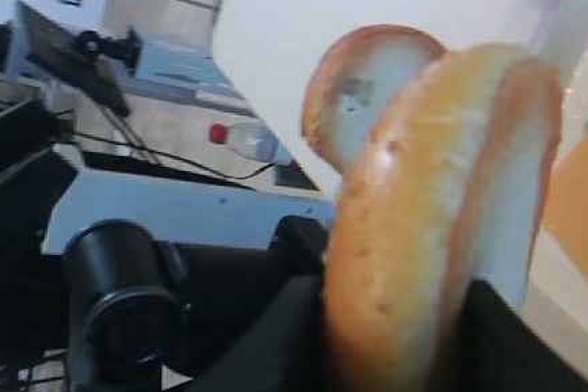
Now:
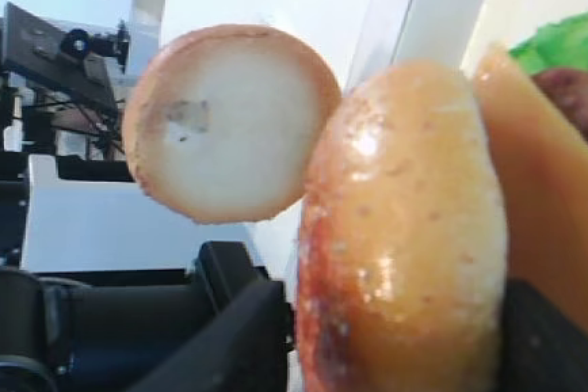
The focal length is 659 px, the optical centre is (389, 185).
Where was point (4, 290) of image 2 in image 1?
[128, 239]
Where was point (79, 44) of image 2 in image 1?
[92, 44]
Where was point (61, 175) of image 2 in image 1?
[87, 164]
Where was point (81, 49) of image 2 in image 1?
[94, 49]
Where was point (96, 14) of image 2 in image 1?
[65, 20]
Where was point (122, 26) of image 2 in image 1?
[131, 31]
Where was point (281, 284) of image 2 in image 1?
on the gripper
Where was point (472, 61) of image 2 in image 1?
out of view
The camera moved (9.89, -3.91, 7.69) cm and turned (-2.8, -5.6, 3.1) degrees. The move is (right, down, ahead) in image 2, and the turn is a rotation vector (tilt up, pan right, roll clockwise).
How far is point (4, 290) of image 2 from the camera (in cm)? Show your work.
Same point in image 1: (128, 239)
Lens distortion: small
Corrected for the turn = (128, 239) rotated by (2.8, 5.6, -3.1) degrees = (203, 217)
Disparity in x = 203 - 4 = 199 px
Pixels from centre = 203 - 389 = -186 px
Depth = (focal length × move right - pixels from centre × move ahead) / disparity = (659 × 9.89 - (-186) × 7.69) / 199 = (6517.51 - (-1430.34)) / 199 = 7947.85 / 199 = 39.9 cm
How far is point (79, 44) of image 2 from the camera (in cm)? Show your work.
Same point in image 1: (92, 44)
Lens distortion: small
Corrected for the turn = (92, 44) rotated by (2.8, 5.6, -3.1) degrees = (156, 30)
Disparity in x = 156 - 79 = 77 px
Pixels from centre = 156 - 389 = -233 px
Depth = (focal length × move right - pixels from centre × move ahead) / disparity = (659 × 9.89 - (-233) × 7.69) / 77 = (6517.51 - (-1791.77)) / 77 = 8309.28 / 77 = 107.9 cm
